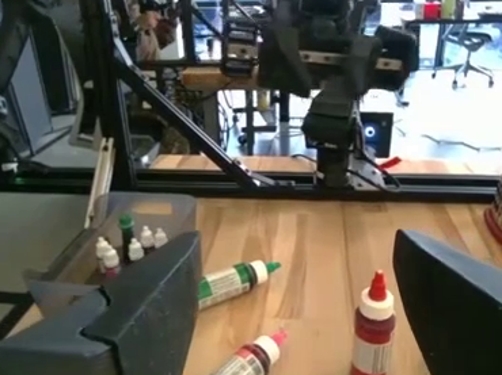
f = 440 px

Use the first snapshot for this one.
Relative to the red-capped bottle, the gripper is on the left.
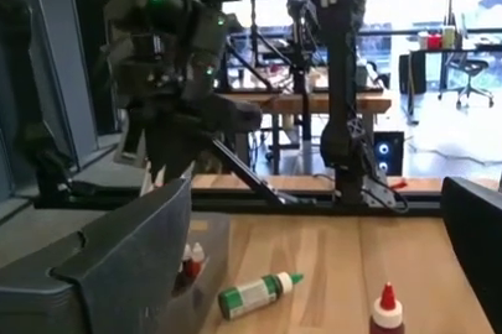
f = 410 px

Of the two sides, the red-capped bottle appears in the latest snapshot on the right.
